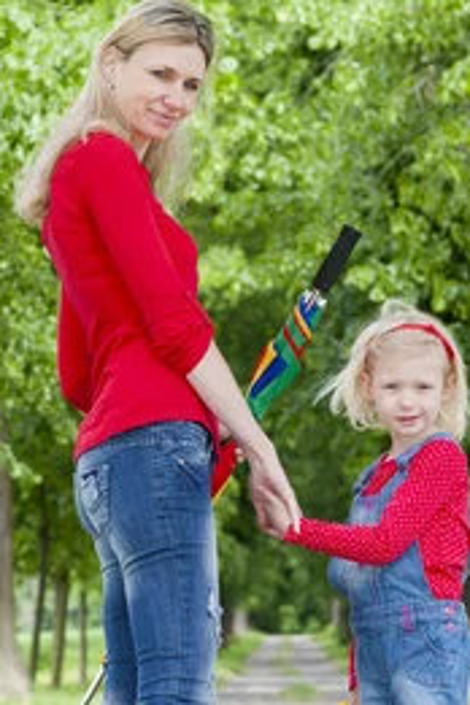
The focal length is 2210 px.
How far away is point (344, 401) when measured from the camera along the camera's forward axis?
5.37 metres

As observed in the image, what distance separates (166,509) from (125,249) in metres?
0.56

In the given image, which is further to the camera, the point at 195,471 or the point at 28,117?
the point at 28,117

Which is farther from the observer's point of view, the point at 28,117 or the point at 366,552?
the point at 28,117

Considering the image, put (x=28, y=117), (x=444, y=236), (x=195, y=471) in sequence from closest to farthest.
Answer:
(x=195, y=471) → (x=28, y=117) → (x=444, y=236)

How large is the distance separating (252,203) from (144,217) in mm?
16738

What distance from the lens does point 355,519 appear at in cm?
518

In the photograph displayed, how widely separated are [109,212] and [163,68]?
0.40 meters

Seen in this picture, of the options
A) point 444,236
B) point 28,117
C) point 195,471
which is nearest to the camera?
point 195,471

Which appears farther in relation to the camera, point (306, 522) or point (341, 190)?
point (341, 190)

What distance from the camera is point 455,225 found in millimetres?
19281

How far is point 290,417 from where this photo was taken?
77.0 ft

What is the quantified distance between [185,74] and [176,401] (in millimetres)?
763

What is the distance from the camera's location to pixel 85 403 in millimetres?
5146

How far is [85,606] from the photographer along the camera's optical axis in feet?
137

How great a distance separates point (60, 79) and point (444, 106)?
7.22 m

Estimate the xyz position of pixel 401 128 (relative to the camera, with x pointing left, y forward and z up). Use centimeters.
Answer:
(-152, 2019, 205)

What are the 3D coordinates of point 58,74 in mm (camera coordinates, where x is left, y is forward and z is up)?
(1062, 13291, 1671)

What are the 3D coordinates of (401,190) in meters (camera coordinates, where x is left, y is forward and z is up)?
(-1.50, 19.89, 1.46)

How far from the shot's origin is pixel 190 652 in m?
4.78

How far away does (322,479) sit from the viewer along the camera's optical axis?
3135cm

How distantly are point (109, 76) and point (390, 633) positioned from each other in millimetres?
1422

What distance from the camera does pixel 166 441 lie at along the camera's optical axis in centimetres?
475
